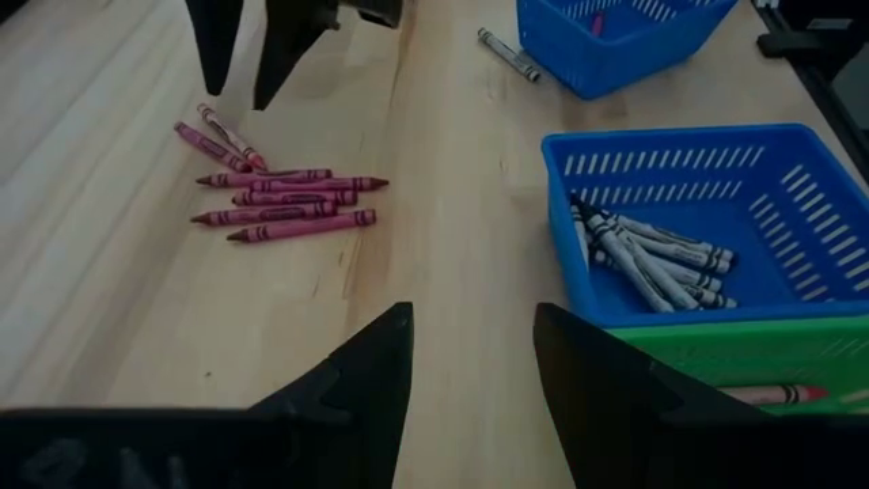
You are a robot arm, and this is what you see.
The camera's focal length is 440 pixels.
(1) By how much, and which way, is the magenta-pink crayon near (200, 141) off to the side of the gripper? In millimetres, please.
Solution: Left 183 mm
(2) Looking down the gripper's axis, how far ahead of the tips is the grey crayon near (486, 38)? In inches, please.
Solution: 13.0 in
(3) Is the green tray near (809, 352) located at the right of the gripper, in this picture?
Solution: Yes
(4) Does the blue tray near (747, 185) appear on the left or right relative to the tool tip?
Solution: Right
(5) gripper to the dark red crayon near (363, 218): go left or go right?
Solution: Left
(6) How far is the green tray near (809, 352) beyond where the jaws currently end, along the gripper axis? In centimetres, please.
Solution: 6.7 cm
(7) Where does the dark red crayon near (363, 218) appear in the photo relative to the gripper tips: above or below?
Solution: Above
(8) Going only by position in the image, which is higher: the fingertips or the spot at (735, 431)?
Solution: The fingertips
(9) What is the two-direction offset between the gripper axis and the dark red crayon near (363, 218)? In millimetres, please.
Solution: Left 57 mm and down 21 mm
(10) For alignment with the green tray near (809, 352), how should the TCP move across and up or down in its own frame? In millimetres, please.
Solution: Right 153 mm and down 52 mm
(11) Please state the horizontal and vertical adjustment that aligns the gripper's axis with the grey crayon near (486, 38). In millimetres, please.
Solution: Right 32 mm and up 97 mm
